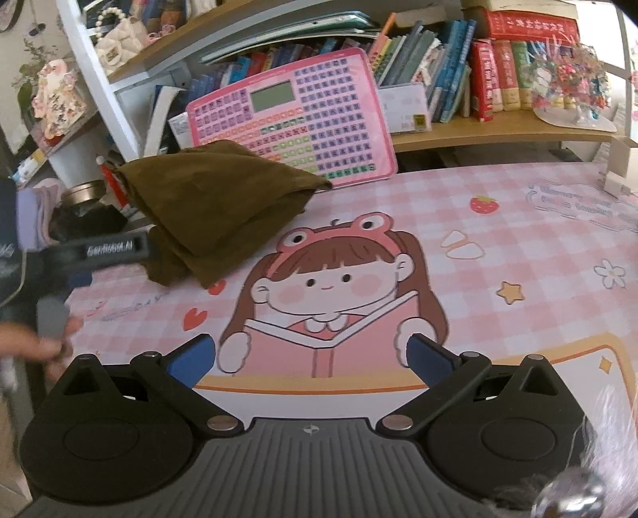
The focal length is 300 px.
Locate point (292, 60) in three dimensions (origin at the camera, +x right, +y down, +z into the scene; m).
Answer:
(-0.028, -0.330, 0.395)

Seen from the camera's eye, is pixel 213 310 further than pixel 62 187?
No

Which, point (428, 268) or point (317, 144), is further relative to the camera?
point (317, 144)

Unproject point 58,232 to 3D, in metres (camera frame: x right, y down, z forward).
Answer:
(-0.565, -0.075, 0.490)

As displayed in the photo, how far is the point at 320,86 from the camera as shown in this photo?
1.267ft

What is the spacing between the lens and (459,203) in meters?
0.32

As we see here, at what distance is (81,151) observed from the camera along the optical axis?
2.245ft

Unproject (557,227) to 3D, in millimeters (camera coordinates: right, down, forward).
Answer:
(270, -42, 239)

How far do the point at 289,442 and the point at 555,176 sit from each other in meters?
0.46

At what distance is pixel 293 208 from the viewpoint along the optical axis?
0.34 m

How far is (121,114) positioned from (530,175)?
690mm

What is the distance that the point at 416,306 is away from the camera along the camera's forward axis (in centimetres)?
23.7

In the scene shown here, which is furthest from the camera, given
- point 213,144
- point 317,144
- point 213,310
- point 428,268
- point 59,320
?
point 317,144

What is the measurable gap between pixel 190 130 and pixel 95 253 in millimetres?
364

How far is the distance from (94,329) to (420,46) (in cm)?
66.7

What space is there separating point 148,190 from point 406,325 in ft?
1.02

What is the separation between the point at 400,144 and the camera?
0.40 metres

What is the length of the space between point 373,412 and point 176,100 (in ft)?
1.81

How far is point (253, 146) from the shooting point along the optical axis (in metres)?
0.43

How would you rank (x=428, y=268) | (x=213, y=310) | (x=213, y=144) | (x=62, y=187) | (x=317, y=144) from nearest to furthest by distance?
1. (x=428, y=268)
2. (x=213, y=310)
3. (x=213, y=144)
4. (x=317, y=144)
5. (x=62, y=187)

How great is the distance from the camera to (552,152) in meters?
0.40

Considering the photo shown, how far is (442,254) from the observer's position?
0.887ft
